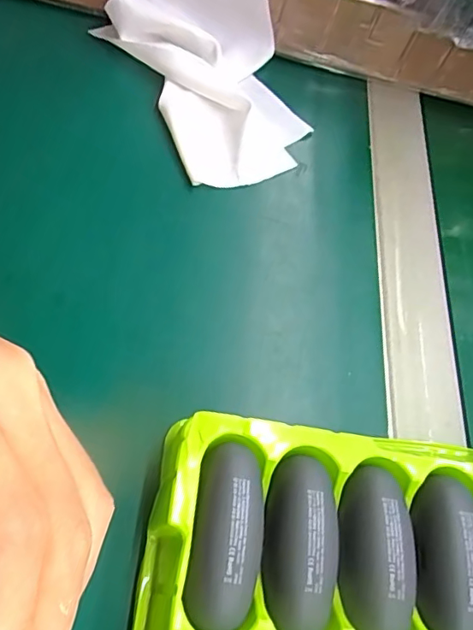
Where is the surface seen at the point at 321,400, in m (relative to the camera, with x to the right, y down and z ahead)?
(0.041, 0.042, 0.256)

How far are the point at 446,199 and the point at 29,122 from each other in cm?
34.2

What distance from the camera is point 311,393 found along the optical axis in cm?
25.7

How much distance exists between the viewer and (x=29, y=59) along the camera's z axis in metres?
0.351

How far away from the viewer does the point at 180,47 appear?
350 millimetres

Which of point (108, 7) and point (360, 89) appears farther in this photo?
point (360, 89)

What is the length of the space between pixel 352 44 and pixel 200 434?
29.4cm

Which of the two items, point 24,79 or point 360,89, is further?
point 360,89

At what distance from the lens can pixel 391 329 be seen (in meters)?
0.284

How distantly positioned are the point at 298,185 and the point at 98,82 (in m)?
0.152

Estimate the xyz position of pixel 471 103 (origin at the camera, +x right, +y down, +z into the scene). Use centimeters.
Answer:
(17.0, -15.4, 38.9)

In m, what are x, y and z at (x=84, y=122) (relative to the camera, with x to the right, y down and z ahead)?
(-0.099, -0.125, 0.337)

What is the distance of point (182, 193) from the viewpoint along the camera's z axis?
315 millimetres

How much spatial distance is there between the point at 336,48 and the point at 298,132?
0.075 meters

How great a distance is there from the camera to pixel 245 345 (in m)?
0.265

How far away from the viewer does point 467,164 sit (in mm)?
436

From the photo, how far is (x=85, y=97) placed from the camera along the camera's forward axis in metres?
0.347

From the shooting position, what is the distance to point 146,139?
33.0 centimetres

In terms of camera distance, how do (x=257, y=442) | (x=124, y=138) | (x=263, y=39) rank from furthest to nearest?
(x=263, y=39) → (x=124, y=138) → (x=257, y=442)

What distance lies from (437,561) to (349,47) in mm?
321

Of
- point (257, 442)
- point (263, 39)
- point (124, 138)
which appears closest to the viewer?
point (257, 442)

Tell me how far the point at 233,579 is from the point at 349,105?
0.324m

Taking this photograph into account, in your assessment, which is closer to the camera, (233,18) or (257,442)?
(257,442)
